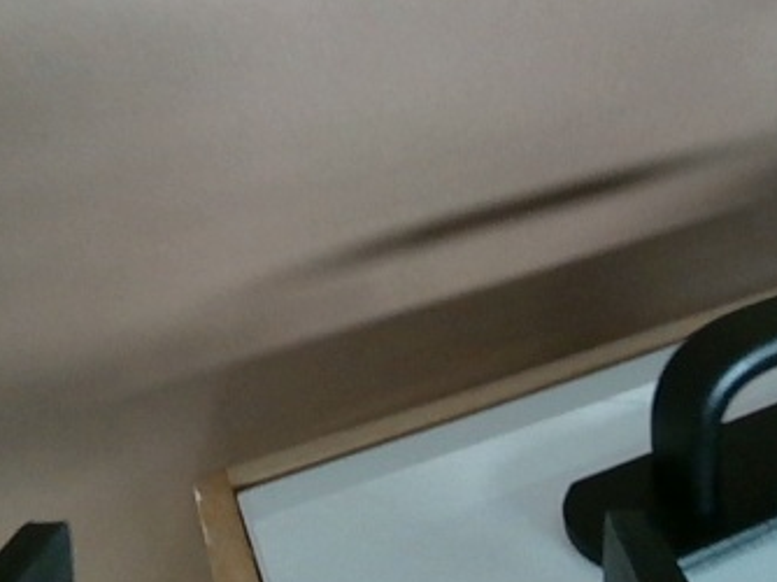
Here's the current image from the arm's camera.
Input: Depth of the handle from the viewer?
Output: about 213 mm
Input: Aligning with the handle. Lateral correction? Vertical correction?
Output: 94 mm right, 23 mm up
